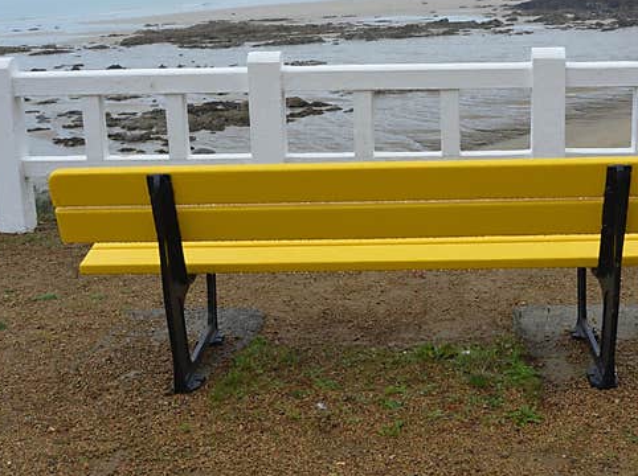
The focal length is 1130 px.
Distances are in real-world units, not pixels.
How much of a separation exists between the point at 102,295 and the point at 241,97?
13.5 m

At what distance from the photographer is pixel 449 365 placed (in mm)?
5191

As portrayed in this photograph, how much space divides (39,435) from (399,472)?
1533 mm

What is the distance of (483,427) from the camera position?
453 cm

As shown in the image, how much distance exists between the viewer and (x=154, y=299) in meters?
6.45

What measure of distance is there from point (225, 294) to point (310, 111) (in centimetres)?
1197

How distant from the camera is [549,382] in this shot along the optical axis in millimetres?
4956

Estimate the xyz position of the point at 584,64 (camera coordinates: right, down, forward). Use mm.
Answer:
(1779, -1168, 7444)

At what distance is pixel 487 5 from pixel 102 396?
42636 millimetres

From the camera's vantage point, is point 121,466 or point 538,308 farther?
point 538,308

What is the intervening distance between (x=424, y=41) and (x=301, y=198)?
27.9m

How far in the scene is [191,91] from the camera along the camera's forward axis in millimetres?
7636

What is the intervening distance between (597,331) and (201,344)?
1.91 meters

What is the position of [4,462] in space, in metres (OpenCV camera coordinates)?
(-1.21, 0.87, 4.48)

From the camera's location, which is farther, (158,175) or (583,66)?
(583,66)

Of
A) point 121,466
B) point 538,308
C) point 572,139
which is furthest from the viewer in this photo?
point 572,139

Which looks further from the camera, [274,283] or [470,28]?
[470,28]

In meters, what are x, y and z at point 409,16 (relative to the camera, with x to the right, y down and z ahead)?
(3.37, -8.25, 41.68)

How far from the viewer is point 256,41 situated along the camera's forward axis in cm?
3297

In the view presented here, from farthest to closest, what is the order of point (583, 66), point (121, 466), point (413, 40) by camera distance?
point (413, 40), point (583, 66), point (121, 466)

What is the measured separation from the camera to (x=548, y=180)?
4.53m

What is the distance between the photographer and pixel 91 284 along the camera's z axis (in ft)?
22.5

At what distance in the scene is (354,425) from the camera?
4623 mm
